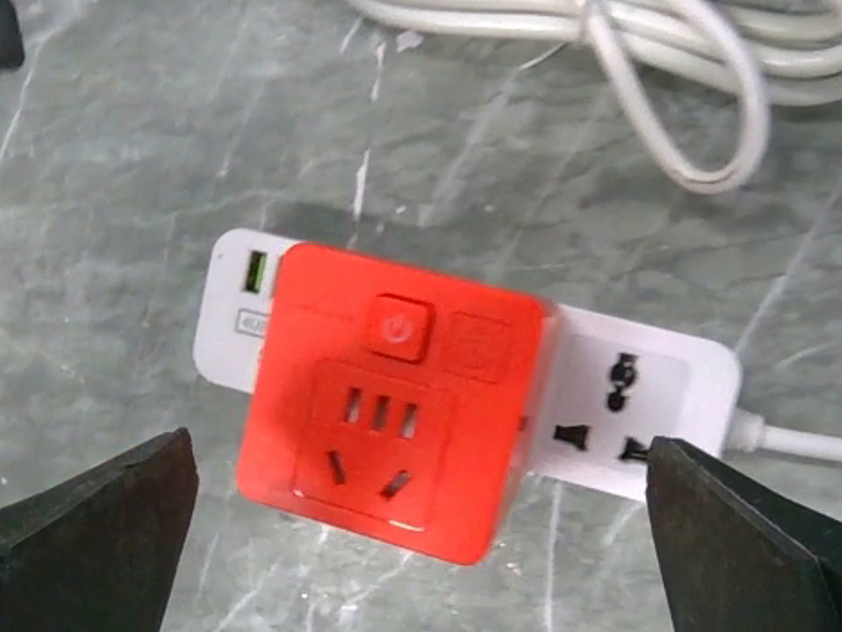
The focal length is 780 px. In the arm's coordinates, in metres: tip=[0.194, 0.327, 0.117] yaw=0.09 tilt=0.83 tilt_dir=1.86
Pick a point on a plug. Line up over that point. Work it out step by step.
Plug: pixel (402, 364)
Going straight down, the gripper lands at: (440, 441)
Gap right in the image ≈ -0.009 m
Gap up in the image ≈ 0.016 m
Image right, in the arm's axes = (cos(yaw), sin(yaw)) = (cos(0.09), sin(0.09)) = (0.996, 0.090)
Image up, in the arm's axes = (-sin(yaw), cos(yaw)) = (-0.090, 0.996)
Move = gap right × image right + gap up × image up = -0.009 × (0.996, 0.090) + 0.016 × (-0.090, 0.996) = (-0.010, 0.015) m
New position = tip + move = (0.194, 0.327) + (-0.010, 0.015) = (0.184, 0.342) m
Distance to move = √((-0.010)² + 0.015²) = 0.018 m
Lined up before the move (within 0.02 m)? 0.018 < 0.02, so yes
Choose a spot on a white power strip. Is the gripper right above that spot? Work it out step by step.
White power strip: pixel (641, 382)
Going straight down, the gripper lands at: (440, 441)
Gap right in the image ≈ 0.042 m
Gap up in the image ≈ 0.007 m
Image right, in the arm's axes = (cos(yaw), sin(yaw)) = (cos(0.09), sin(0.09)) = (0.996, 0.090)
Image up, in the arm's axes = (-sin(yaw), cos(yaw)) = (-0.090, 0.996)
Move = gap right × image right + gap up × image up = 0.042 × (0.996, 0.090) + 0.007 × (-0.090, 0.996) = (0.041, 0.011) m
New position = tip + move = (0.194, 0.327) + (0.041, 0.011) = (0.235, 0.338) m
Distance to move = √(0.041² + 0.011²) = 0.042 m
Lined up (within 0.02 m)? 0.042 ≥ 0.02, so no
